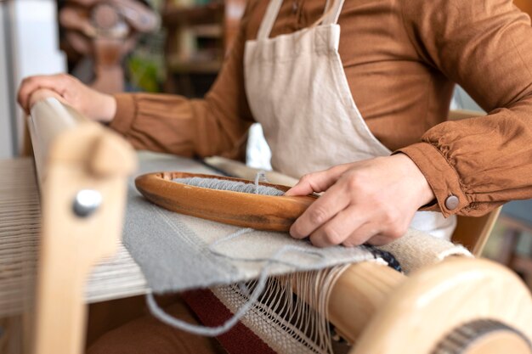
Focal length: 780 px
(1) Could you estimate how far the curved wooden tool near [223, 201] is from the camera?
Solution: ~96.2 centimetres
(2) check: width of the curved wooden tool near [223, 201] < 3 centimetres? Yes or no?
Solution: no
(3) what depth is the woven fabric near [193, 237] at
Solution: ~93.3 centimetres
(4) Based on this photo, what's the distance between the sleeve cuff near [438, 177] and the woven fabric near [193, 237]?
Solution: ~31.6 centimetres
